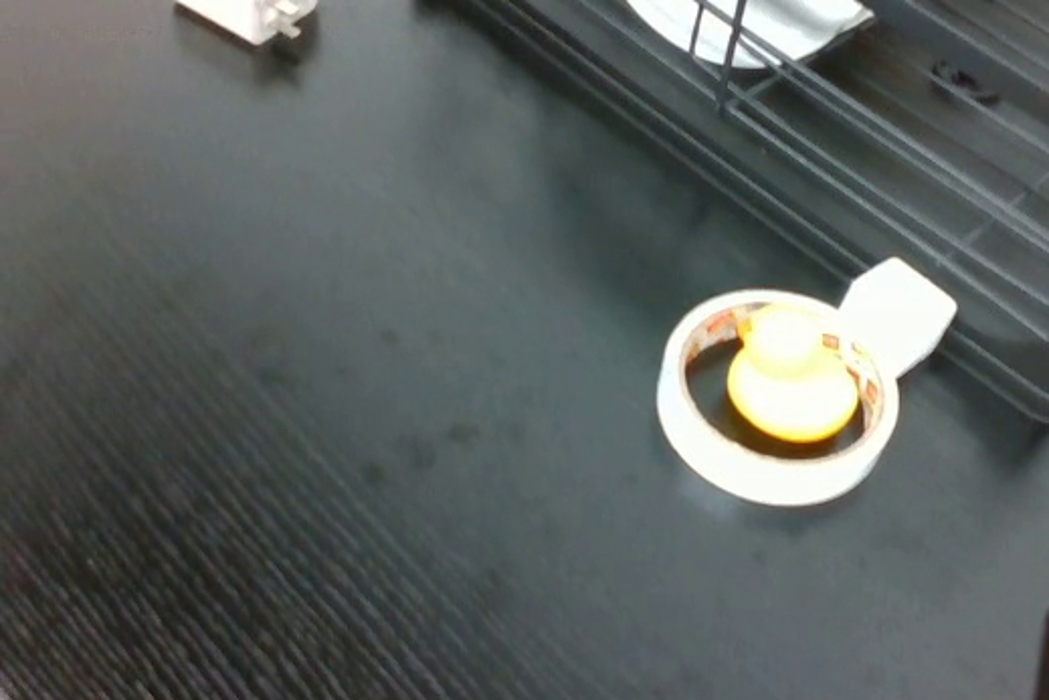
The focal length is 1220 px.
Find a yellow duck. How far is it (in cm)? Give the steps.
Position in the image: (793, 385)
Edge pixels: (749, 318), (822, 438)
Apparent span = sqrt((822 - 749)**2 + (438 - 318)**2) = 140 px
True span ~ 5.5 cm
Depth = focal length * true span / apparent span = 1220 * 5.5 / 140 = 47.9 cm
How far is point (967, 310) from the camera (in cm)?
52.2
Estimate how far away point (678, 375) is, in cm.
47.3
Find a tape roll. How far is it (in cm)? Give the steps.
Position in the image: (756, 476)
Edge pixels: (662, 373), (895, 424)
Apparent span = sqrt((895 - 662)**2 + (424 - 373)**2) = 239 px
True span ~ 9.2 cm
Depth = focal length * true span / apparent span = 1220 * 9.2 / 239 = 47.0 cm
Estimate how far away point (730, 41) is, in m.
0.572
